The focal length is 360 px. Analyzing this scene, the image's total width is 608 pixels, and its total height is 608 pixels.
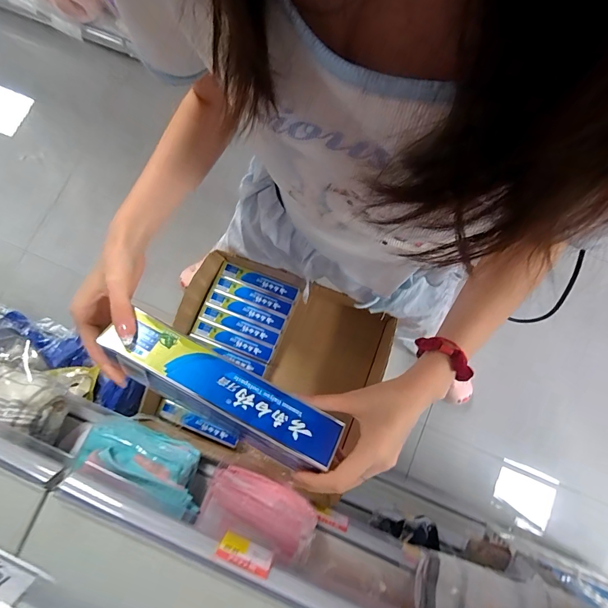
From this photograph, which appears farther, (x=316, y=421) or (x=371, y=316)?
(x=371, y=316)

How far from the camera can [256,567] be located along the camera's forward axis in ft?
1.497

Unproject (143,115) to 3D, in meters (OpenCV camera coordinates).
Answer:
(-0.702, -0.828, 1.596)

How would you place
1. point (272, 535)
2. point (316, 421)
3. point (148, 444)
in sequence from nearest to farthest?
point (316, 421) < point (272, 535) < point (148, 444)

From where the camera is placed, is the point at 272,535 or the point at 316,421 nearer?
the point at 316,421

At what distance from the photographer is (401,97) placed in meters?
0.169

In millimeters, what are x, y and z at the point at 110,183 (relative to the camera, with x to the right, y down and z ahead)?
(-833, -517, 1563)

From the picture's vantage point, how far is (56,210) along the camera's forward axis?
1477mm

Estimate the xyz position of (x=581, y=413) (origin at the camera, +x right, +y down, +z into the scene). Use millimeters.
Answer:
(1054, 417, 1382)

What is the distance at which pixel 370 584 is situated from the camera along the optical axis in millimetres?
578

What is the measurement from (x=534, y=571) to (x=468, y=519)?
346mm

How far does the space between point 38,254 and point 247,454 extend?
1.278 metres

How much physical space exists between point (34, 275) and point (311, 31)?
62.07 inches

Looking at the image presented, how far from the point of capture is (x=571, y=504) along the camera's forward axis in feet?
4.192

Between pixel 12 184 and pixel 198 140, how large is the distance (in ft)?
5.270

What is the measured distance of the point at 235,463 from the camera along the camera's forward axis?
0.664 m

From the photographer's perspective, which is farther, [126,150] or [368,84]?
[126,150]

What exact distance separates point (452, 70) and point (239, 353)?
2.289 ft

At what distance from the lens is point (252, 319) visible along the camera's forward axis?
803 millimetres

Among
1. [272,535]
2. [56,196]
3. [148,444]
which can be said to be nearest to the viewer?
[272,535]

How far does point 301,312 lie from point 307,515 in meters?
0.412

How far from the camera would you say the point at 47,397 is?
0.625 m

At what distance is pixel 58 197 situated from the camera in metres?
1.493
